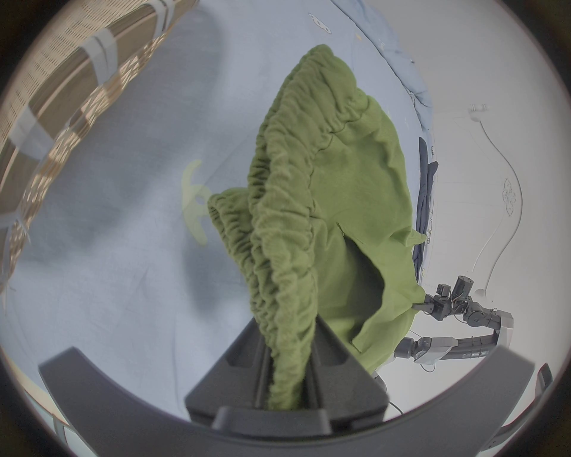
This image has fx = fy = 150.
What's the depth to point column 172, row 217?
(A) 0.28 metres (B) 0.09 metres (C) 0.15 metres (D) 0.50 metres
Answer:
B
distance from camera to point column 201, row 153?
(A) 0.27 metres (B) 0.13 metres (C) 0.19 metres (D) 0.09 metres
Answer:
D
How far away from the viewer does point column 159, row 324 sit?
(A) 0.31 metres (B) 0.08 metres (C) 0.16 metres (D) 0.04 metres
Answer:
B
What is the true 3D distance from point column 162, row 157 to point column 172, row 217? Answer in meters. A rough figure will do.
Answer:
0.04 metres.
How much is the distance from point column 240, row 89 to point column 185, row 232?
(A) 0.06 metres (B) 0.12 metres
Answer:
B
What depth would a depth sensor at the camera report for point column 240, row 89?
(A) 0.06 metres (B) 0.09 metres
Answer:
B
